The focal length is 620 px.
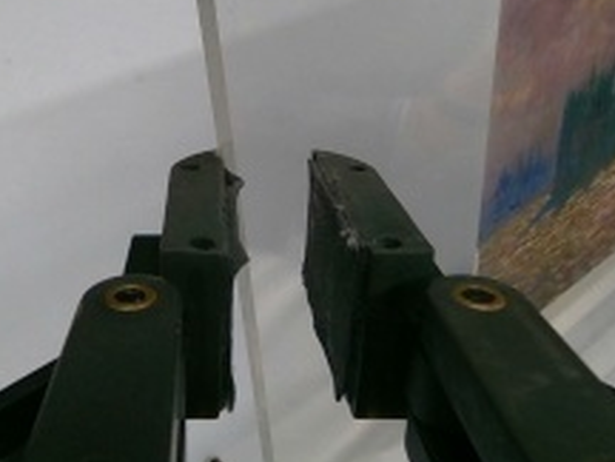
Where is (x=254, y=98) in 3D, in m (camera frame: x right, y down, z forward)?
(-0.009, -0.022, 0.104)

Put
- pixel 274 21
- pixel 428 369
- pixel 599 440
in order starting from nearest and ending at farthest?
pixel 599 440 < pixel 428 369 < pixel 274 21

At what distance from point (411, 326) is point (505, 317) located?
0.014 meters

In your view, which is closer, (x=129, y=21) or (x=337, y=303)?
(x=337, y=303)

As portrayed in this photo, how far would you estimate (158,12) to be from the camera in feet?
1.070

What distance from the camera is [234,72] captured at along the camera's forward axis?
99 millimetres

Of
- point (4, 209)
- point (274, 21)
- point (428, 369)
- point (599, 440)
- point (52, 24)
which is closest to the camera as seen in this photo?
point (599, 440)

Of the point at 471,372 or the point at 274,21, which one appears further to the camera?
the point at 274,21

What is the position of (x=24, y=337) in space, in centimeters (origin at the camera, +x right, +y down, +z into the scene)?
(-11.1, 4.2, 23.2)

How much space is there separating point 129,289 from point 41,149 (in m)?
0.223

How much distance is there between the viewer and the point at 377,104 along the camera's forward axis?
0.132 meters

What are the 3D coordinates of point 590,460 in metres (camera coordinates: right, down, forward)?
(0.023, 0.019, 0.054)

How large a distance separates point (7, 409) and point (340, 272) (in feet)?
0.155

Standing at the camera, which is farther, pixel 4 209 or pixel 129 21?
pixel 129 21

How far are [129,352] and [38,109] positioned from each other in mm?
249

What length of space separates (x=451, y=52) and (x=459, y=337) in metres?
0.094

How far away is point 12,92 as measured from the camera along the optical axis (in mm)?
274

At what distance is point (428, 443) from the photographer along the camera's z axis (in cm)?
8.0

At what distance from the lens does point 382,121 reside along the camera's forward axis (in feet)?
0.447

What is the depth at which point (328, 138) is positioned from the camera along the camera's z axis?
0.123 m

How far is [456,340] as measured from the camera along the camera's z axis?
6.9cm

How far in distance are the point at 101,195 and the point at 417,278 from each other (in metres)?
0.215

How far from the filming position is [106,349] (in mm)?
62
